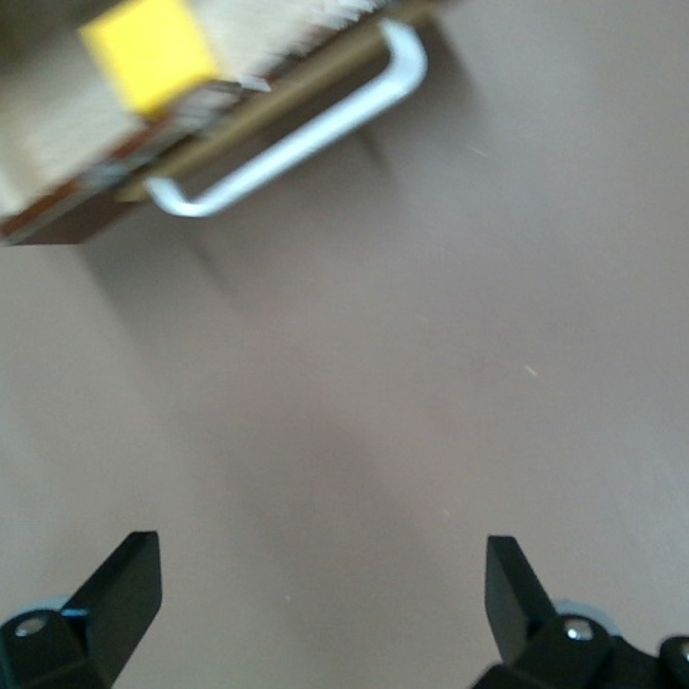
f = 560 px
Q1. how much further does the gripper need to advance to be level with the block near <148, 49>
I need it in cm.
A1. Approximately 15.2 centimetres.

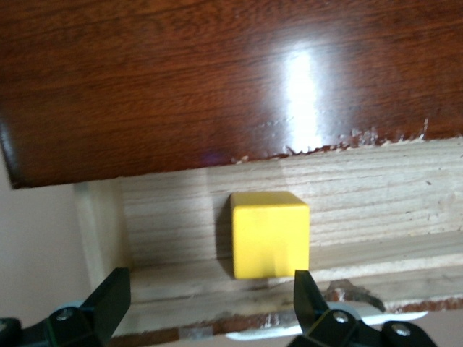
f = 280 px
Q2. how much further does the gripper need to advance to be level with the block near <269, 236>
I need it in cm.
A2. Approximately 1.7 centimetres.

